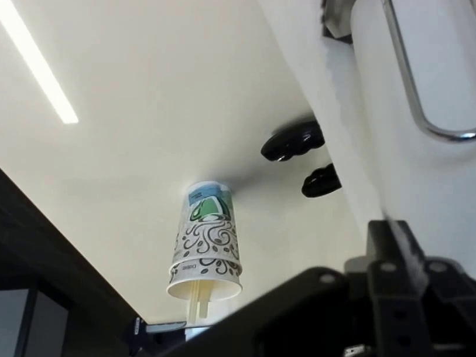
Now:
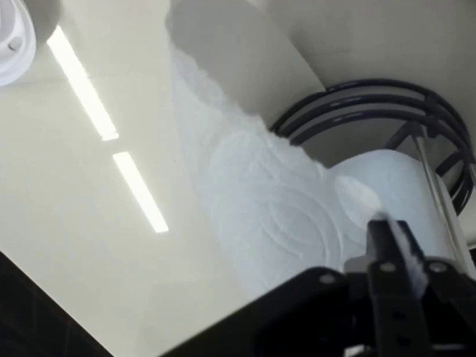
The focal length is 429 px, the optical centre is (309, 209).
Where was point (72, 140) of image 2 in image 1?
out of view
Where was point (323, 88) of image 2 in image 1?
out of view
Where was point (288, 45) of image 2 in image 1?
out of view
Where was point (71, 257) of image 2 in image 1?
out of view
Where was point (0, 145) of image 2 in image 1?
out of view
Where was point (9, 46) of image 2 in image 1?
out of view
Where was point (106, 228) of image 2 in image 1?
[25, 31]
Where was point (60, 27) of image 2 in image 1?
out of view
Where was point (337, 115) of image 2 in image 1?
out of view
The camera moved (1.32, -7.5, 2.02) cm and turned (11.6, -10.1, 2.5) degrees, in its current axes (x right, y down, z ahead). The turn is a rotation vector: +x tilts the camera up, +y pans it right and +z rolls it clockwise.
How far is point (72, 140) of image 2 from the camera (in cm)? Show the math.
Same point in image 1: out of view, so can't triangulate
Estimated depth ≈ 30.9 cm
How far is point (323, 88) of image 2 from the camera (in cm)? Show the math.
Same point in image 1: out of view, so can't triangulate
Estimated depth ≈ 28.6 cm
